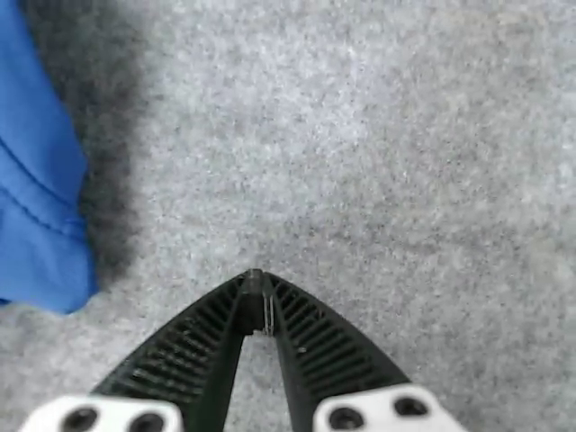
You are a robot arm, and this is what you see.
From where the picture was taken, the blue shirt located at (36, 180) is about 10.0 cm away.
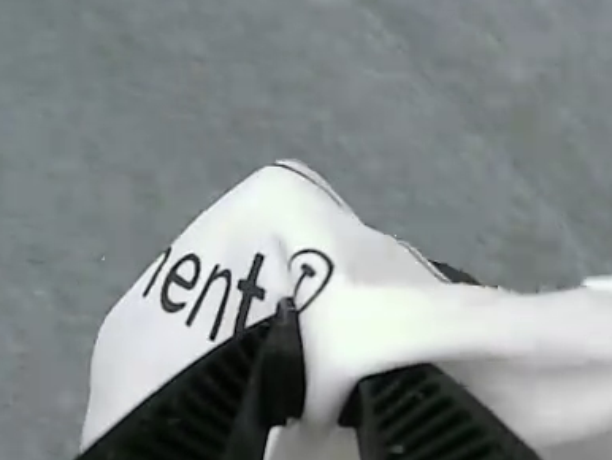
From where the picture was taken, the spot at pixel (30, 208) is about 33.8 cm away.
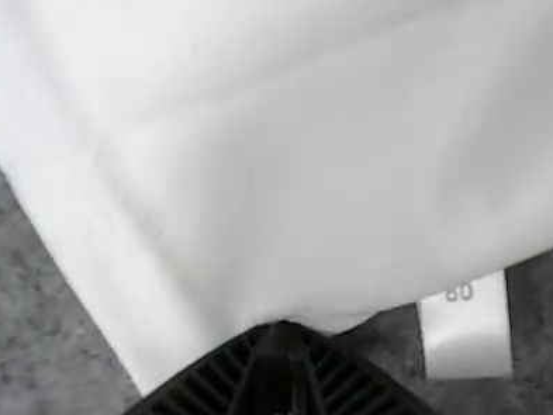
From where the picture was taken, the spot at pixel (538, 109) is about 10.5 cm away.
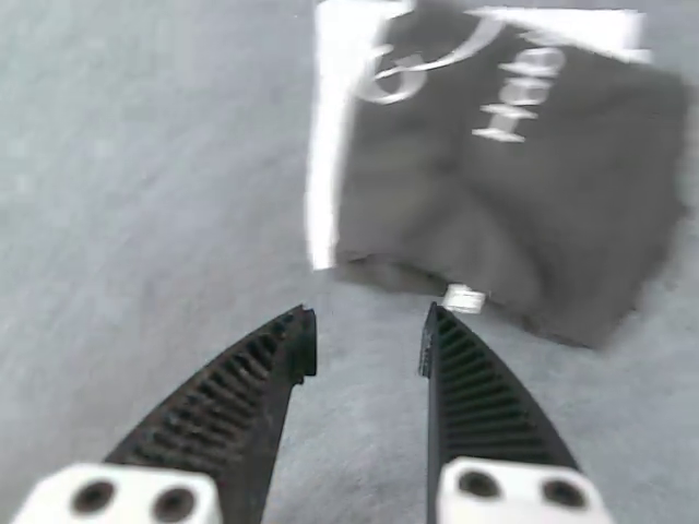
From where the picture was taken, the folded dark grey shirt located at (513, 187) is about 25.6 cm away.
